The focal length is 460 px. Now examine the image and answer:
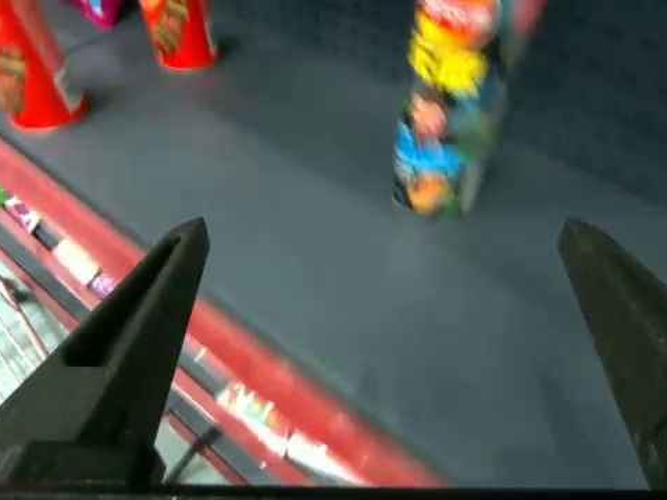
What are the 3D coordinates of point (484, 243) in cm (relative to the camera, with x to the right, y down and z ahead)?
(11.5, -0.4, 34.2)

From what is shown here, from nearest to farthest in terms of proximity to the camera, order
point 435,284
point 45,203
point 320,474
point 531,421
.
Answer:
point 531,421
point 435,284
point 45,203
point 320,474

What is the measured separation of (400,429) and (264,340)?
98mm

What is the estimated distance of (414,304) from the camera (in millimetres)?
306

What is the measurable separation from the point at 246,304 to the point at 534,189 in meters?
0.255

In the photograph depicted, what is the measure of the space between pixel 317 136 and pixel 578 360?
10.90 inches

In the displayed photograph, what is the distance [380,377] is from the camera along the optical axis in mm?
274

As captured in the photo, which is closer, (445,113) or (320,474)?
(445,113)

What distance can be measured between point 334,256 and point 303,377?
0.093 meters

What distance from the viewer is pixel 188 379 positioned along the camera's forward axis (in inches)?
27.69

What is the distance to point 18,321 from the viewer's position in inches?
51.47

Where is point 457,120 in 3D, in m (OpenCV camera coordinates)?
(0.076, -0.078, 0.274)

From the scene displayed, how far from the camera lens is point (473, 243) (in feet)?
1.120

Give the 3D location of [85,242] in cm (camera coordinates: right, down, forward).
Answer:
(-19.3, -0.6, 36.4)

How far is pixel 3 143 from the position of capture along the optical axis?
1.333ft

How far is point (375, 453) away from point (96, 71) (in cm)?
45.9

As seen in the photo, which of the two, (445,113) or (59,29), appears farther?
(59,29)

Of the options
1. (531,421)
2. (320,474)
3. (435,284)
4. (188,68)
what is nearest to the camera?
(531,421)

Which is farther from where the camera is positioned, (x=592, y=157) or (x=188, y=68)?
(x=188, y=68)

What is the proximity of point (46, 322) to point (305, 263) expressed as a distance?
4.146 ft

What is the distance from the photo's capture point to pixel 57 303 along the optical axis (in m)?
1.246

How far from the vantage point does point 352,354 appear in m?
0.282

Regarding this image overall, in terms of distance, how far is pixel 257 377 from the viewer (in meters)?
0.285
